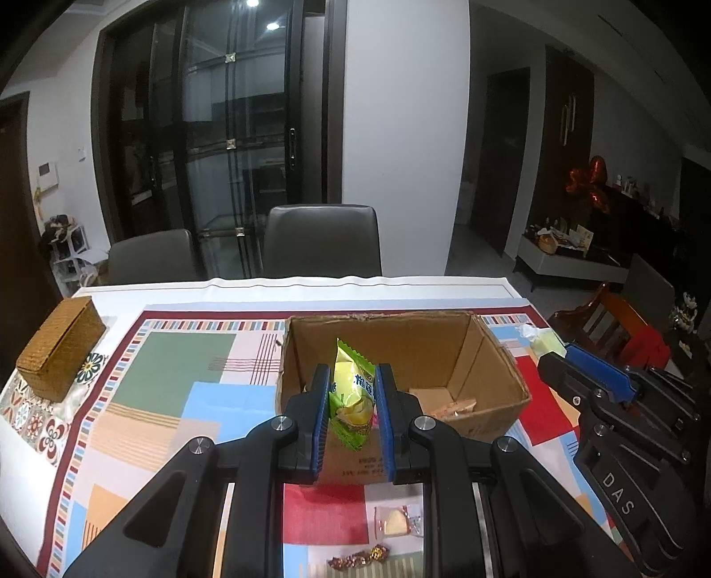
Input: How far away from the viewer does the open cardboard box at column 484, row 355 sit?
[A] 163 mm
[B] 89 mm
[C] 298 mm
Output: C
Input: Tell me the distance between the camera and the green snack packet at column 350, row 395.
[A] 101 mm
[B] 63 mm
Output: A
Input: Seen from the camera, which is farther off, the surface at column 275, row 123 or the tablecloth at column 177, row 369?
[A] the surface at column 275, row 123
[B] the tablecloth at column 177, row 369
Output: A
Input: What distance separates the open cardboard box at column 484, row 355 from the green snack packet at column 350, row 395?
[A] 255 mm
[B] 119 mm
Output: A
